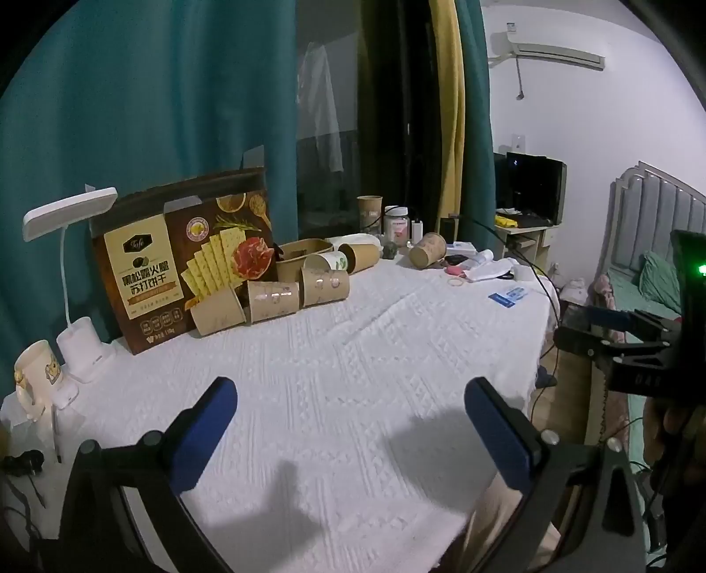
The cracker box @ 185,260 is how far from the surface at 358,139 (mm)? Format: JSON
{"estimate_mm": 1166}
Order the surface at 515,109 and the surface at 143,320 by distance to the camera: which is closest? Format: JSON
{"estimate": "surface at 143,320"}
From the camera's point of view, which is nearer: the surface at 382,237 or the white tablecloth @ 353,375? Format: JSON
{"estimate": "white tablecloth @ 353,375"}
From where this photo was taken, how far away is the surface at 204,295 (mm)? Format: JSON
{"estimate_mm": 437}
